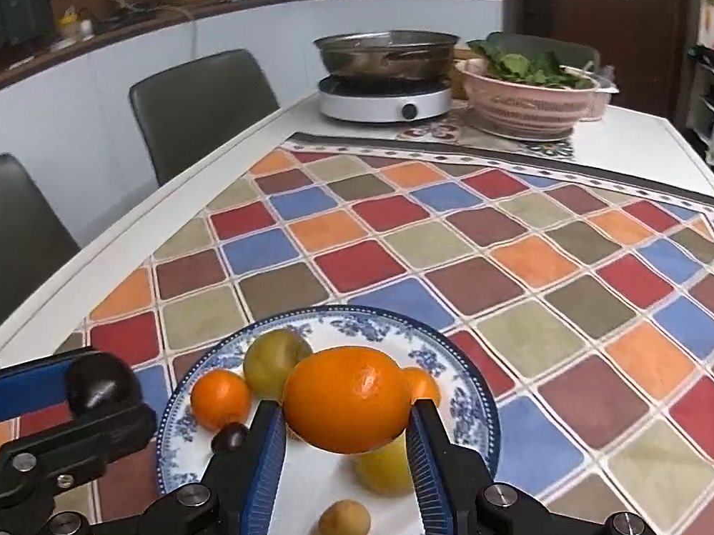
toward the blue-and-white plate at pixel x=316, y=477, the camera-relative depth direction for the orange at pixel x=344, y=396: farther
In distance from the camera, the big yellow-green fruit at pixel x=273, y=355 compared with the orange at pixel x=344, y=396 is farther.
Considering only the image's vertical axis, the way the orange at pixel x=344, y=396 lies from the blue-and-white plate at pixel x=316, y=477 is up.
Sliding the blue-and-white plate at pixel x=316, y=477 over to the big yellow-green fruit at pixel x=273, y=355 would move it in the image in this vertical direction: up.
